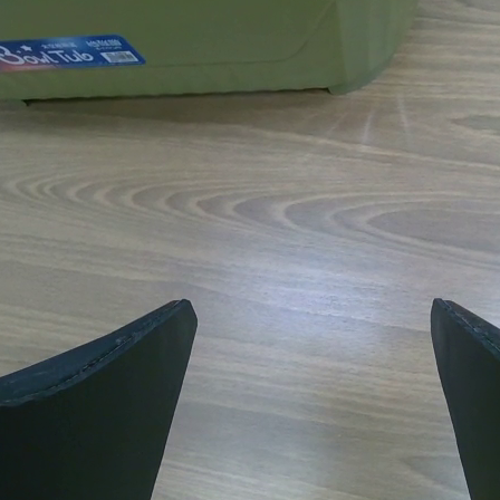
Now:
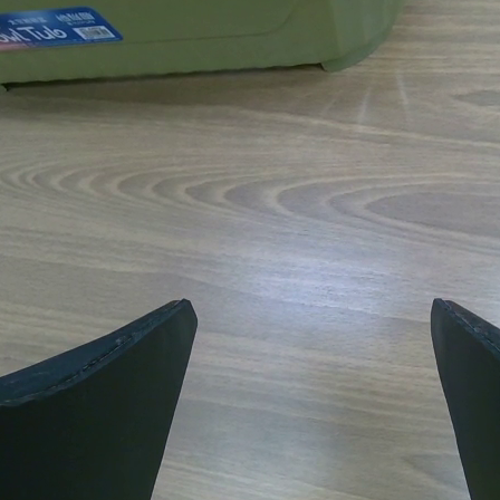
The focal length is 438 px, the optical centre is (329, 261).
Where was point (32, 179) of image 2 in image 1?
[49, 190]
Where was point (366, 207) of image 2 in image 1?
[368, 221]
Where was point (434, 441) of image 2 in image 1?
[431, 443]
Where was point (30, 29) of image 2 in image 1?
[60, 53]
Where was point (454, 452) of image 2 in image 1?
[450, 454]
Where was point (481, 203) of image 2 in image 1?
[476, 220]
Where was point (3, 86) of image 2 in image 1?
[24, 102]
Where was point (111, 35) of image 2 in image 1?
[134, 59]
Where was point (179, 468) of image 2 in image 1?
[187, 469]
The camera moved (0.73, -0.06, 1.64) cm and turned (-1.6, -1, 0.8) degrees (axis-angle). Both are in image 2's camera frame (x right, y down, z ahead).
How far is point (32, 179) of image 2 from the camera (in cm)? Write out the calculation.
In image 1: (49, 190)
Lens distortion: small
Without the rotation = (49, 190) rotated by (1.6, 1, -0.8) degrees = (57, 182)
Shift in x = 57 - 32 = 25 px
Pixels from centre = 57 - 329 = -272 px
Depth = (focal length · move right - pixels from centre · move ahead) / shift = (438 · 0.73 - (-272) · 1.64) / 25 = (319.74 - (-446.08)) / 25 = 765.82 / 25 = 30.6 cm
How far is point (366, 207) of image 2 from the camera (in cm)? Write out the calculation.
In image 1: (368, 221)
Lens distortion: small
Without the rotation = (368, 221) rotated by (1.6, 1, -0.8) degrees = (375, 208)
Shift in x = 375 - 366 = 9 px, too small to triangulate
Depth by eye ≈ 27.0 cm
